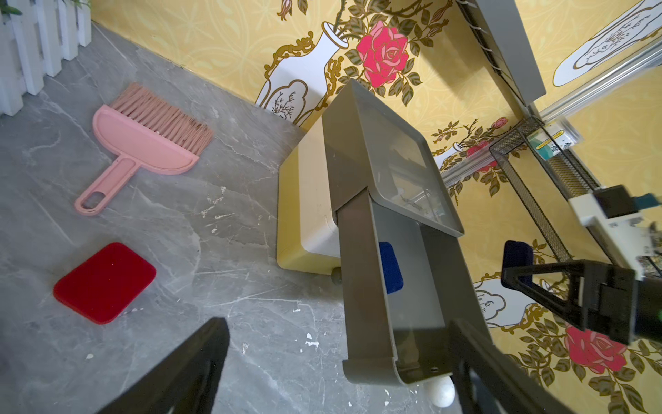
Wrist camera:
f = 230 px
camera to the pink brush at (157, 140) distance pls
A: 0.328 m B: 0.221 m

A

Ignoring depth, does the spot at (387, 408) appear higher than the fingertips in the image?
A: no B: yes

A

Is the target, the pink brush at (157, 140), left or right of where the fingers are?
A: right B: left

B

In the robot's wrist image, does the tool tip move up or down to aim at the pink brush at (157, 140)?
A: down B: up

B

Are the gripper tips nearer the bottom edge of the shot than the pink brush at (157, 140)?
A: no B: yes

B

